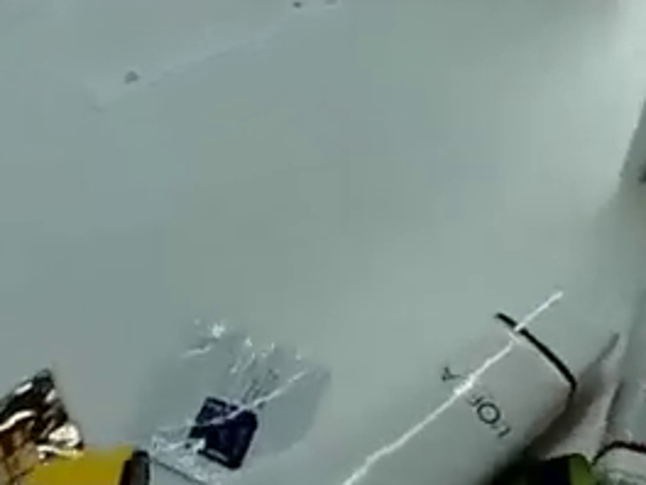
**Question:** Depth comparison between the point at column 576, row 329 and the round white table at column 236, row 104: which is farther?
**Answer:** round white table at column 236, row 104

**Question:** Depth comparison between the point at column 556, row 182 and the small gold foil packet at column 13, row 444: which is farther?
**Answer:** point at column 556, row 182

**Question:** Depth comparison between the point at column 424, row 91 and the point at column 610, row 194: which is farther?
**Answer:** point at column 424, row 91

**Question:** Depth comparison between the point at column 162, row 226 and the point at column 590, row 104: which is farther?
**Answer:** point at column 590, row 104

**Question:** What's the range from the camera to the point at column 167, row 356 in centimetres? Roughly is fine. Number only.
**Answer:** 21

